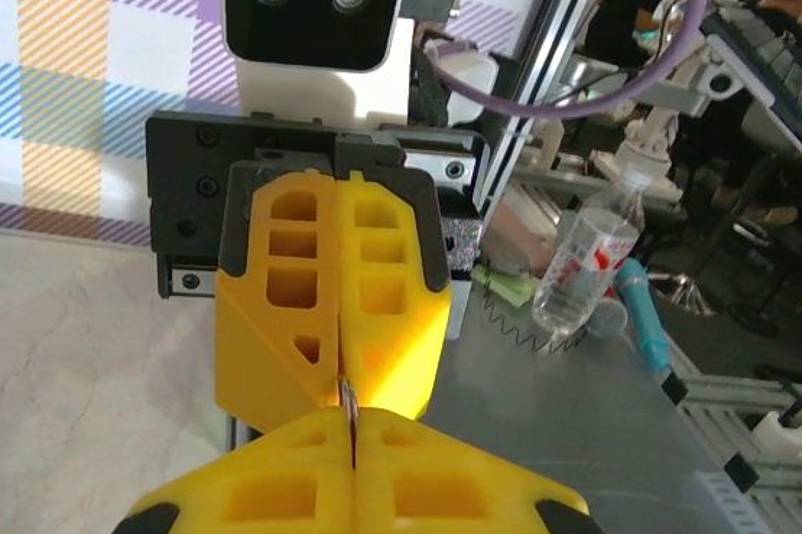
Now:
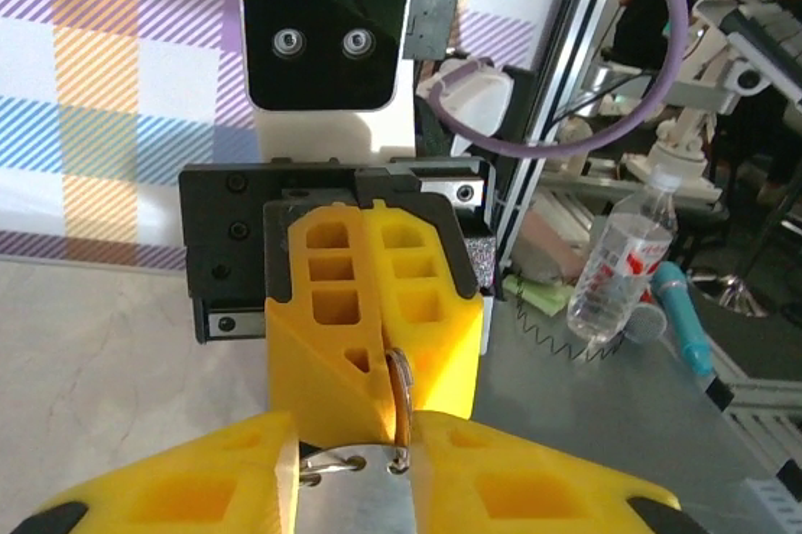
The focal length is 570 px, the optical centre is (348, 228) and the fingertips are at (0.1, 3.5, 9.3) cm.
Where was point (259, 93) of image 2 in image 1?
[238, 41]
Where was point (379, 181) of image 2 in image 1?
[360, 149]
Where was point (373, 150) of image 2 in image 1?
[358, 116]
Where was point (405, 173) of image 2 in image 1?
[390, 144]
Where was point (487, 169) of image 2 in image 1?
[481, 146]
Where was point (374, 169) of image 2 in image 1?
[358, 136]
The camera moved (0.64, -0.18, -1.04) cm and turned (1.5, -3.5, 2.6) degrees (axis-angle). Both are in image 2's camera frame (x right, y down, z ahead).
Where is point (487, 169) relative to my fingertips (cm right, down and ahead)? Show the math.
In image 1: (481, 146)
Lens distortion: small
With the camera's turn undone = (481, 146) rotated by (-1.5, 3.5, -2.6) degrees = (514, 153)
Disparity in x = 514 - 487 = 27 px
Pixels from centre = 514 - 348 = 166 px
Depth = (focal length * move right - pixels from centre * move ahead) / disparity = (570 * 0.64 - 166 * (-1.04)) / 27 = (364.8 - (-172.64)) / 27 = 537.44 / 27 = 19.9 cm
Right of the camera = (x - centre x) * depth / focal length = (487 - 348) * 19.9 / 570 = 4.9 cm
Down from the camera = (y - centre y) * depth / focal length = (169 - 228) * 19.9 / 570 = -2.1 cm
Offset = (right, down, depth) - fingertips = (4.9, -2.1, 19.9) - (0.1, 3.5, 9.3) = (4.8, -5.6, 10.6) cm
Between the fingers? no
